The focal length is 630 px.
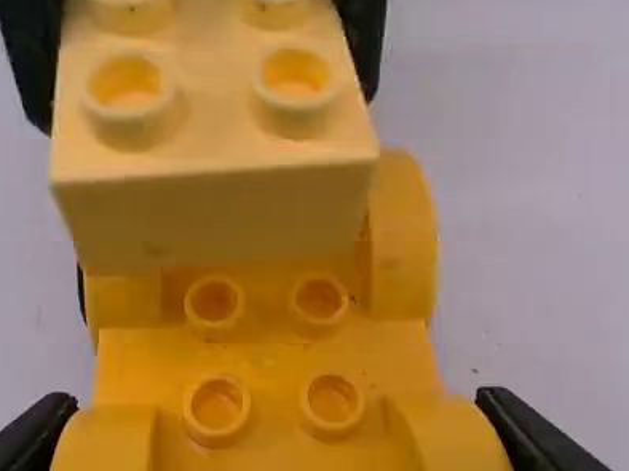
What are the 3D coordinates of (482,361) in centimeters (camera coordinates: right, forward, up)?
(3.1, 12.1, -2.4)

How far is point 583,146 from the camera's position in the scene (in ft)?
0.52

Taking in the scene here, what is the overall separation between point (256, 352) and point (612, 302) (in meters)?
0.08

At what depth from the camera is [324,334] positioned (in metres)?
0.10

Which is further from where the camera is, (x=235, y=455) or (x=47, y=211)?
(x=47, y=211)

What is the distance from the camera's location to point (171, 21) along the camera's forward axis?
0.07m

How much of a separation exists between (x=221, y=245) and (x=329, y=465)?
0.117 feet

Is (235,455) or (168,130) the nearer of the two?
(168,130)

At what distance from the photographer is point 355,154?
0.06 meters

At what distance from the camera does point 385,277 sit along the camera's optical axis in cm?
9.8

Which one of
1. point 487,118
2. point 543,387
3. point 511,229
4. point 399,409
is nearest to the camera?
point 399,409

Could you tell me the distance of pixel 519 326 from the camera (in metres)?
0.13

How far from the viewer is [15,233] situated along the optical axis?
0.13 metres

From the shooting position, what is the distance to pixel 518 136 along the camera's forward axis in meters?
0.16

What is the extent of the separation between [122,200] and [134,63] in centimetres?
1.4

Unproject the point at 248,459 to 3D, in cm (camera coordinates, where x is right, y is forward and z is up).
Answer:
(-0.9, 8.6, -3.0)

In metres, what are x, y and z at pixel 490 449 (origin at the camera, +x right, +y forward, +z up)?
(0.021, 0.079, -0.026)

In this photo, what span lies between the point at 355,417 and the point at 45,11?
0.211ft

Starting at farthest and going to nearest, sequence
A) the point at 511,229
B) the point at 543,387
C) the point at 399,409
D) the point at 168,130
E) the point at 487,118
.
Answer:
the point at 487,118 → the point at 511,229 → the point at 543,387 → the point at 399,409 → the point at 168,130

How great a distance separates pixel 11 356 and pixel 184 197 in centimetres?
7.2

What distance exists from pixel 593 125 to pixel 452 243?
58 millimetres

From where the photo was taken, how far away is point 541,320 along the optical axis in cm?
12.8
